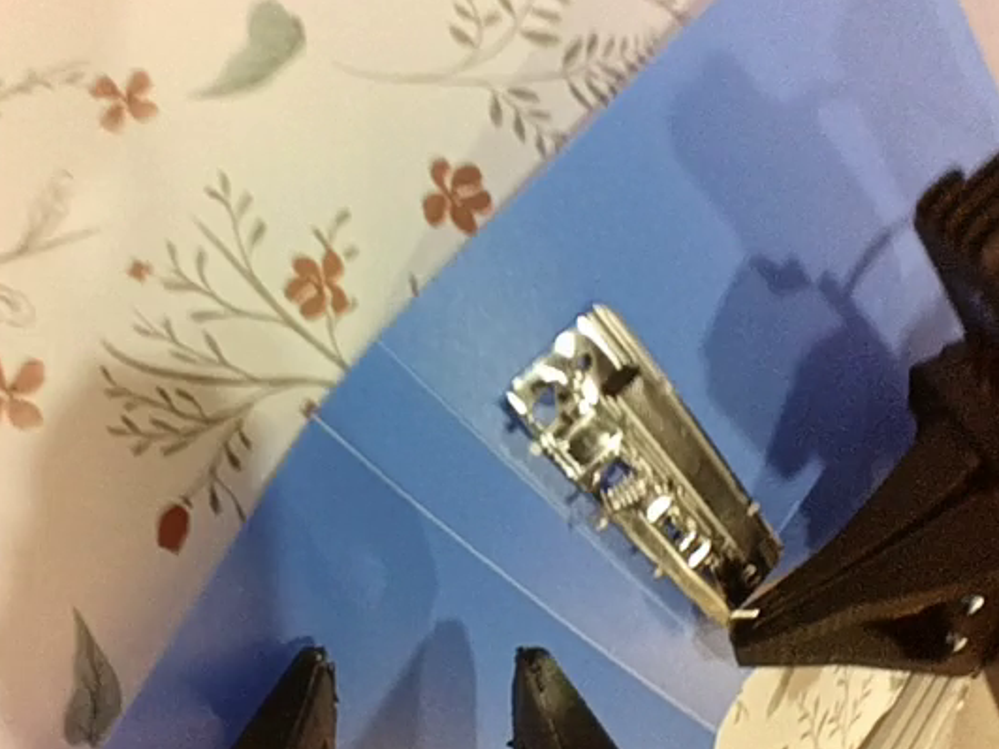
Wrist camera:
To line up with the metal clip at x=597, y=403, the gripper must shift right.
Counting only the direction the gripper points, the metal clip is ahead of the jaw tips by 5.7 cm.
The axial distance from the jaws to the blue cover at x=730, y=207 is 10.8 cm.
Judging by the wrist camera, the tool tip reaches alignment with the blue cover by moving up.
